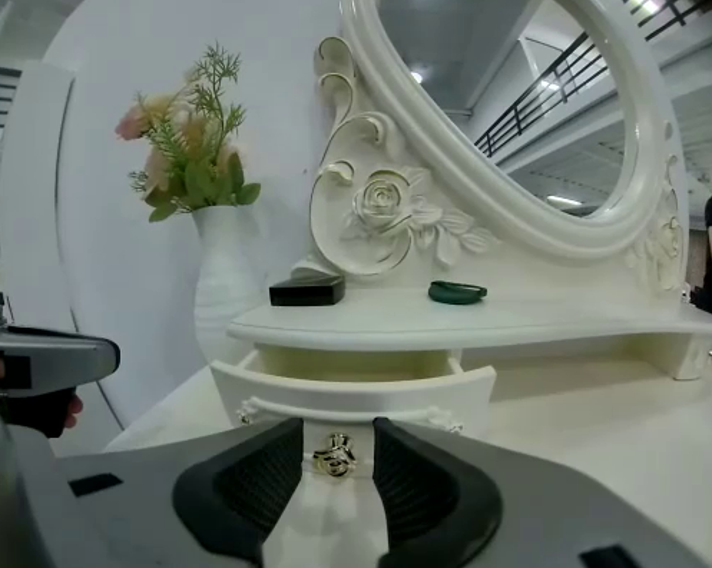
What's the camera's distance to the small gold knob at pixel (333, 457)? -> The depth is 9.6 cm.
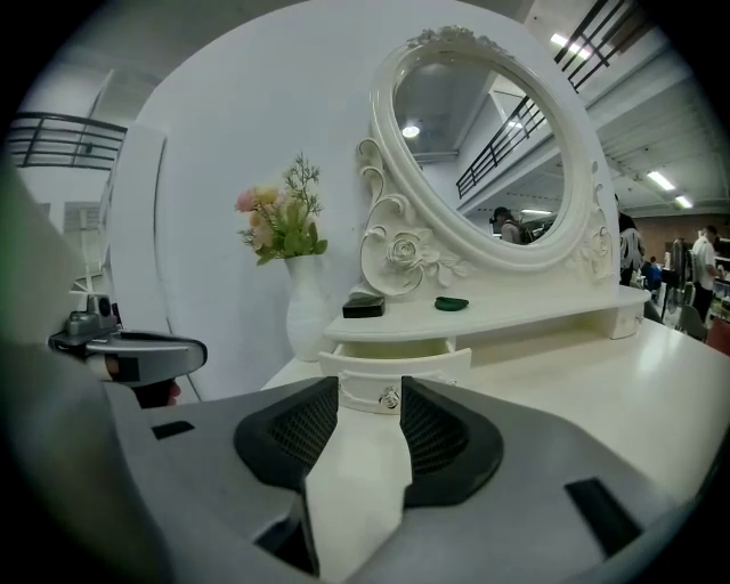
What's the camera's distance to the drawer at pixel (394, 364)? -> The depth is 16.4 cm.
